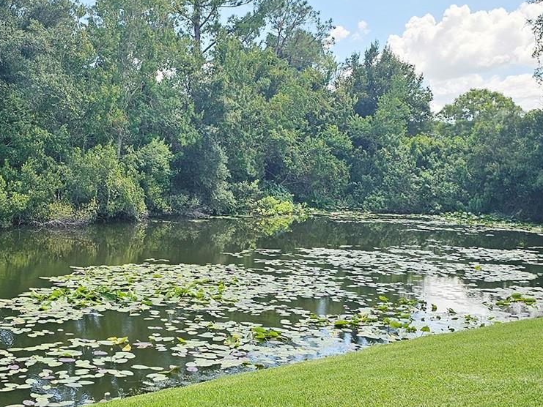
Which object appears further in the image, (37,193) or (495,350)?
(37,193)

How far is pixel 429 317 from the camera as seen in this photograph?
12915 mm

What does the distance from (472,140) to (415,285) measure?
123 ft

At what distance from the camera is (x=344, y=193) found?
50909mm

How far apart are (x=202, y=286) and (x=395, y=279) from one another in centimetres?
555

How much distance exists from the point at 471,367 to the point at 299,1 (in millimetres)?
58211

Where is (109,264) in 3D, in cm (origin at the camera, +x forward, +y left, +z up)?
(1741, 459, -172)

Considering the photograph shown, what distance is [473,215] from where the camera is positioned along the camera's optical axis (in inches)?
1719

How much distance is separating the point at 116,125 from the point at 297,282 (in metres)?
23.2

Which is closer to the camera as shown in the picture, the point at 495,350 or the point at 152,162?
the point at 495,350

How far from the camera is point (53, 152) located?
32.4 metres

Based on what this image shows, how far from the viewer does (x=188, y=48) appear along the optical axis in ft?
141

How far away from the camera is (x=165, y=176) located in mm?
37844

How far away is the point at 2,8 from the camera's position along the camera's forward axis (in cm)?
2943

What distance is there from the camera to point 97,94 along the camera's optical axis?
35183mm

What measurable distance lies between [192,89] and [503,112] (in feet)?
70.7

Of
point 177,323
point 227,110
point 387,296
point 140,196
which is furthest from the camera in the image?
point 227,110

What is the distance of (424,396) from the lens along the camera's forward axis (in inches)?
229

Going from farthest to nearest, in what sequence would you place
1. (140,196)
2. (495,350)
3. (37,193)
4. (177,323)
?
(140,196) → (37,193) → (177,323) → (495,350)

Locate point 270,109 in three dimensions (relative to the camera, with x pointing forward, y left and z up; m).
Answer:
(49.32, 0.29, 7.07)

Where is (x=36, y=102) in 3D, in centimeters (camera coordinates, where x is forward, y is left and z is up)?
(3084, 1187, 518)

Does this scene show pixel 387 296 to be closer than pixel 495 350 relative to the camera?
No

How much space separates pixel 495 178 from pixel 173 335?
1438 inches
